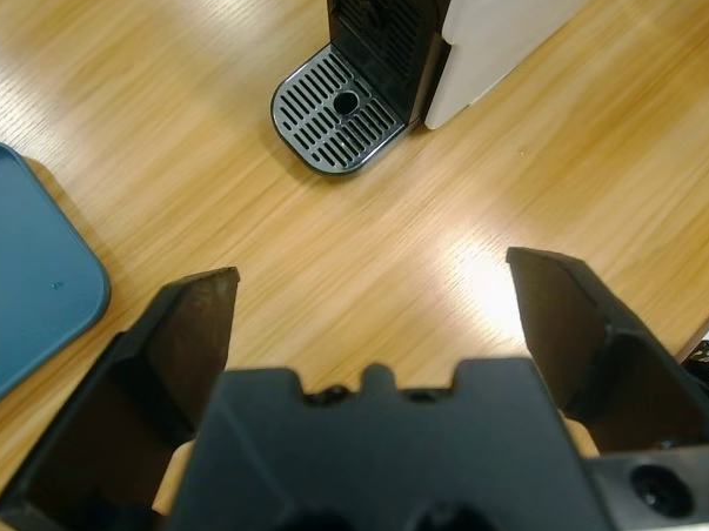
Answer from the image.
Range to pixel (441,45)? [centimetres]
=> approximately 19.6cm
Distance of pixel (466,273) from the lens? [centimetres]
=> approximately 27.9cm
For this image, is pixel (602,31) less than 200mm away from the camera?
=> no
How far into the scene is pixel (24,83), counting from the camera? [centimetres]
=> approximately 29.1cm
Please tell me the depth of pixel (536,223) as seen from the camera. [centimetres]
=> approximately 28.5cm
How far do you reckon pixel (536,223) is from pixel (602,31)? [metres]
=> approximately 0.187m
